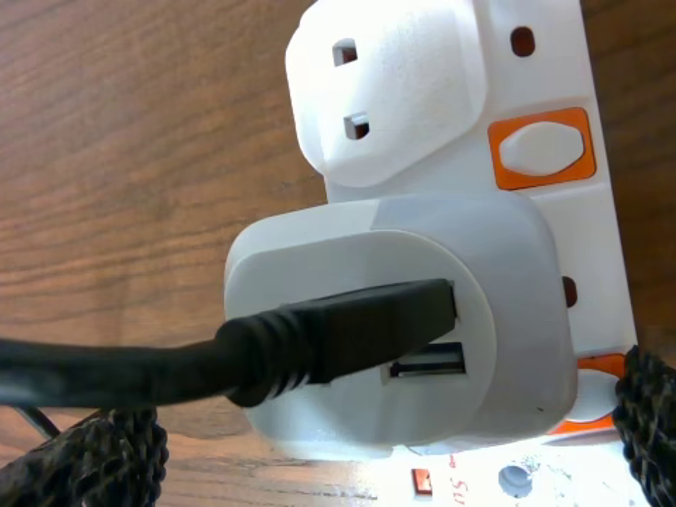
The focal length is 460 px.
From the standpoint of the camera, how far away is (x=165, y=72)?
0.174 metres

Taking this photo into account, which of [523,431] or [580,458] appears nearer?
[523,431]

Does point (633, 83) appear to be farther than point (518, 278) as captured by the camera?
Yes

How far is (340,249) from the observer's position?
0.077 metres

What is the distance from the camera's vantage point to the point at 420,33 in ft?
0.315

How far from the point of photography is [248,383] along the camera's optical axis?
4.2cm

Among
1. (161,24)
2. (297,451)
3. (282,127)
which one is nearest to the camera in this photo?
(297,451)

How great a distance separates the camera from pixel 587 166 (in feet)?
0.300

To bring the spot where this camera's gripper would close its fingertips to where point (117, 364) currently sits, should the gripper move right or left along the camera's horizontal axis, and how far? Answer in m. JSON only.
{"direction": "left", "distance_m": 0.024}

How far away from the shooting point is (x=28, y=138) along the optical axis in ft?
0.698

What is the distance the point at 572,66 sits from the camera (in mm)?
92

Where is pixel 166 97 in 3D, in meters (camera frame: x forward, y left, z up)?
(0.174, 0.063, 0.058)

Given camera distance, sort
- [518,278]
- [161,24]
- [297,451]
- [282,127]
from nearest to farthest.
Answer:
[518,278], [297,451], [282,127], [161,24]

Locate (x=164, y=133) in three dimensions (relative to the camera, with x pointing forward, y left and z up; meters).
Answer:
(0.176, 0.065, 0.045)

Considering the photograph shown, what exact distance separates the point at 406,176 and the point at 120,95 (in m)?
0.138

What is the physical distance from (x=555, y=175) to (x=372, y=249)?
0.046 m

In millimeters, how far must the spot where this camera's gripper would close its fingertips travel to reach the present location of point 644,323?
71

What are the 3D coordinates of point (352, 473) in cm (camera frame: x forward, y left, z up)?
(14.8, -0.5, -7.1)

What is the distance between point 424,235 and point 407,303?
0.74 inches

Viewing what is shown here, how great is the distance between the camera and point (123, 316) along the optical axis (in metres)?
0.192

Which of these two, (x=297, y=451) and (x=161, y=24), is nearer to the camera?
(x=297, y=451)

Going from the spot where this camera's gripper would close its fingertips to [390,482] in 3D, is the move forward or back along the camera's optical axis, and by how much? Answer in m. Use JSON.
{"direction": "forward", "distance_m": 0.019}

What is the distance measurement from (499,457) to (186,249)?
0.418ft

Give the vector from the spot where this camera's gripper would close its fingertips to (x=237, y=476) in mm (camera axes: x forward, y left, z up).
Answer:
(76, 43, -47)

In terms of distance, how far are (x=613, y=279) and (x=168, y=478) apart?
17.8cm

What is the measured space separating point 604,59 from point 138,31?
0.534ft

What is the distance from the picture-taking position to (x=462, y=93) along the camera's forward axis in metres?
0.094
